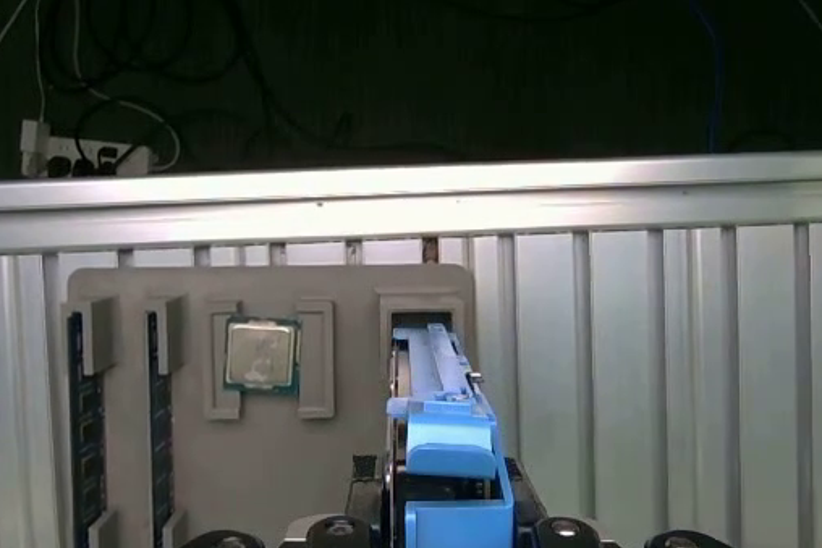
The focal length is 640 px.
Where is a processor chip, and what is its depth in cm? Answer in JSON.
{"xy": [262, 346], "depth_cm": 31.5}
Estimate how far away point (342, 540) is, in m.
0.105
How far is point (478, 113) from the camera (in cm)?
117.6
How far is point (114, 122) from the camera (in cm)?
116.0
